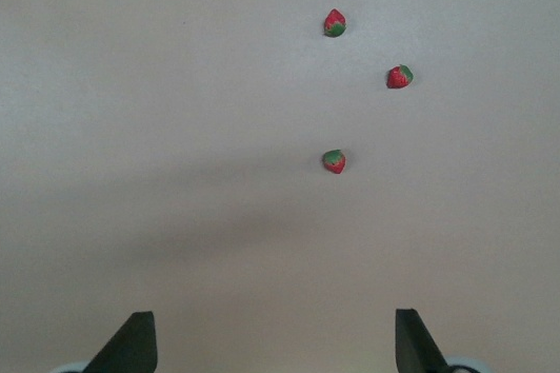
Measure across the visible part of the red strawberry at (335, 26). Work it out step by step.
Actual size ≈ 3.6 cm
Opposite edges: (335, 10), (335, 36)
Apparent size = 36 - 10 = 26 px
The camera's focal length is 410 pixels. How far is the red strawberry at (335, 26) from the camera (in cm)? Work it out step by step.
Depth = focal length × actual size / apparent size = 410 × 3.6 / 26 = 56.8 cm
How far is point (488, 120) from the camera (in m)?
0.615
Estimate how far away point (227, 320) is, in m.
0.686
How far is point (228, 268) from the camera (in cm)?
66.7
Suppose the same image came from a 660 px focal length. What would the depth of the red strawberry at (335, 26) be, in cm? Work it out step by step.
Depth = focal length × actual size / apparent size = 660 × 3.6 / 26 = 91.4 cm
